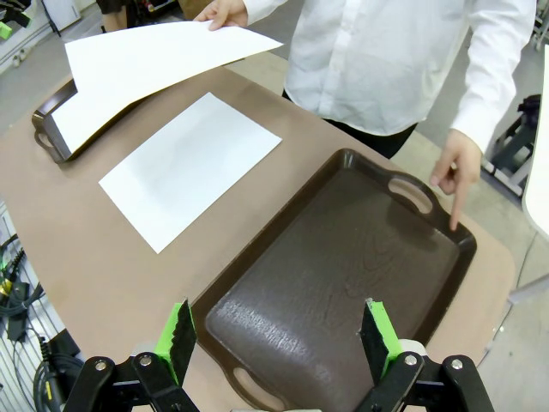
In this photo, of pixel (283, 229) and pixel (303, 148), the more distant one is pixel (303, 148).
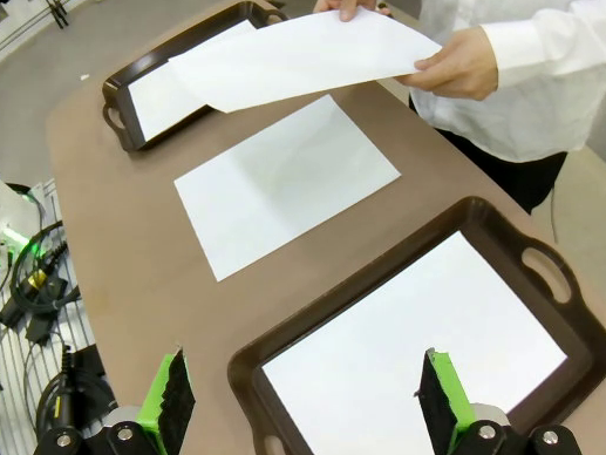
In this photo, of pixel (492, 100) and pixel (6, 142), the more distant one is pixel (6, 142).
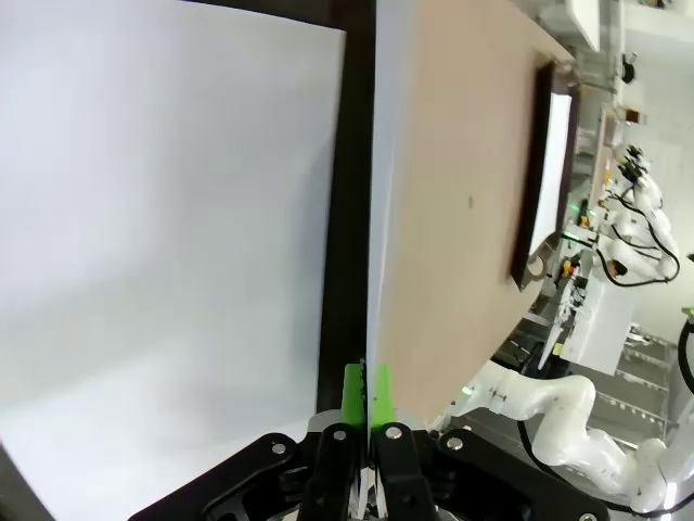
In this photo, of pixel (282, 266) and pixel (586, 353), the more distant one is pixel (586, 353).
